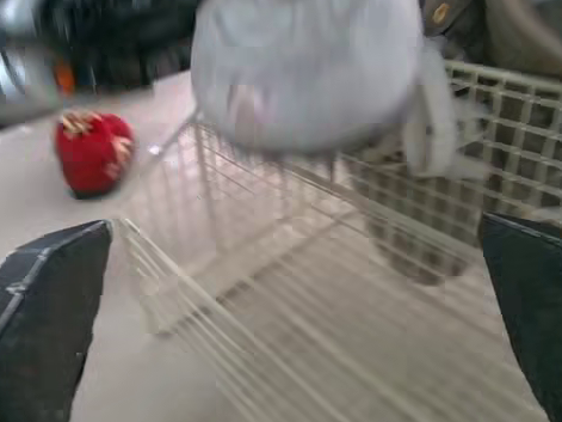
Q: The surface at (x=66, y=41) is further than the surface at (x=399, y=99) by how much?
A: 7.3 centimetres behind.
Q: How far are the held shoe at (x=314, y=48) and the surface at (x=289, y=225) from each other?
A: Somewhere around 29.3 centimetres.
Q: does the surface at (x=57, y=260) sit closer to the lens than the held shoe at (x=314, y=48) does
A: Yes.
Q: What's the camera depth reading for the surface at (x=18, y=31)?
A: About 20.3 centimetres.
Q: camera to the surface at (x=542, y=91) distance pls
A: Around 19.3 centimetres.
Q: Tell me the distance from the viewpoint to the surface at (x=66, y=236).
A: I'd estimate 8.2 centimetres.
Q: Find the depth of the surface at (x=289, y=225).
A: It's 41.7 centimetres away.
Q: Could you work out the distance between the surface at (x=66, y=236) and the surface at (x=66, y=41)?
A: Somewhere around 15.3 centimetres.
